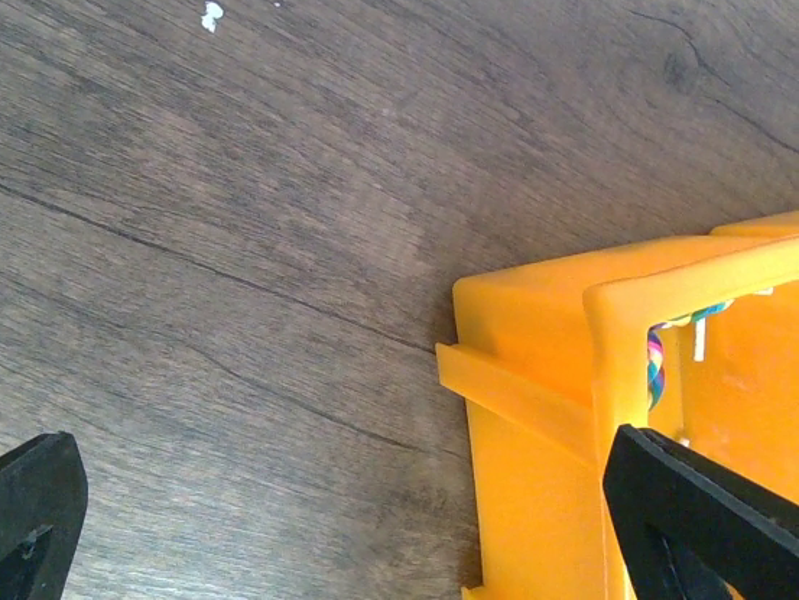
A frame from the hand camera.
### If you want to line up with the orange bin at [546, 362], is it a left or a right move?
right

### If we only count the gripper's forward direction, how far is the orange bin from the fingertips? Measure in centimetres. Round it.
5

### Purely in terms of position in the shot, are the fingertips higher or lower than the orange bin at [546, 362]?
lower

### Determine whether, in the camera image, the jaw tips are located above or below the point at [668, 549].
above

